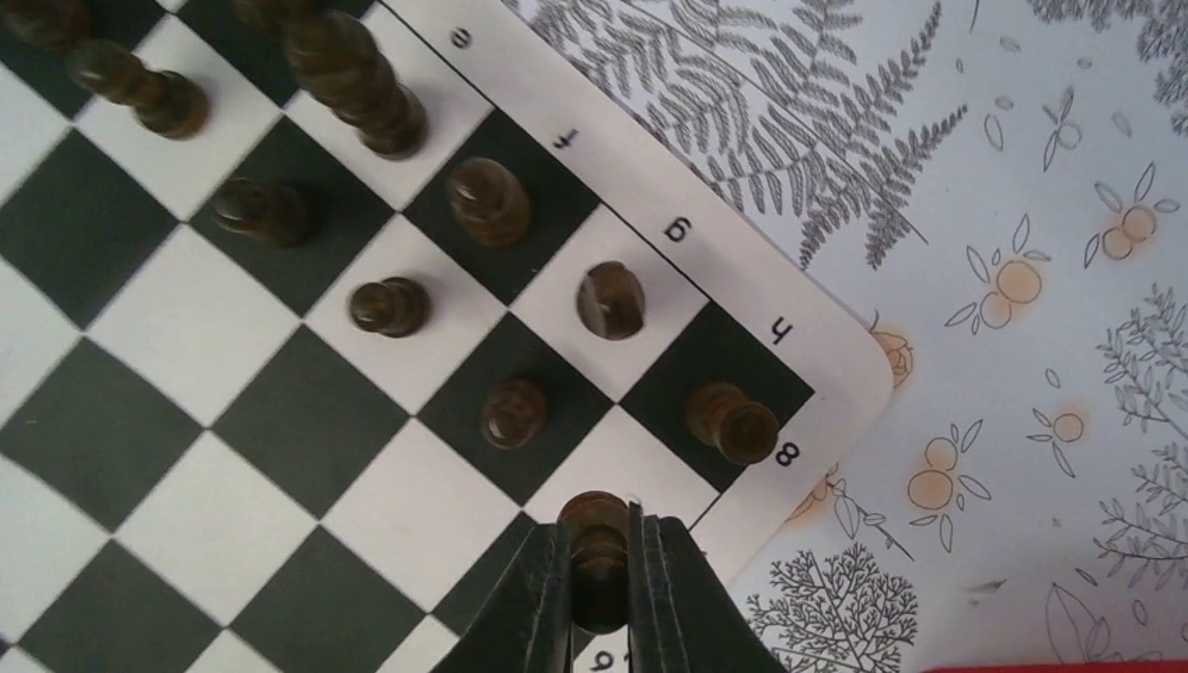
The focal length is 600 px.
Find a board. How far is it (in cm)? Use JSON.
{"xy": [269, 515], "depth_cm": 15.4}
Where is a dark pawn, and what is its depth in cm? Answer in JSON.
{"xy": [167, 98], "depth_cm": 13.7}
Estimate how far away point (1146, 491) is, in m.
0.167
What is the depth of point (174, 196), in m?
0.149
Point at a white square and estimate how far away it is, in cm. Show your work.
Position in the image: (216, 526)
Opposite edges: (161, 483), (271, 574)
Span in the image = sqrt((271 - 161)^2 + (574 - 483)^2) = 143 px
True span ≈ 3.6 cm
Distance = focal length * true span / span in the image = 600 * 3.6 / 143 = 15.1 cm
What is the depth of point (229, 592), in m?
0.154
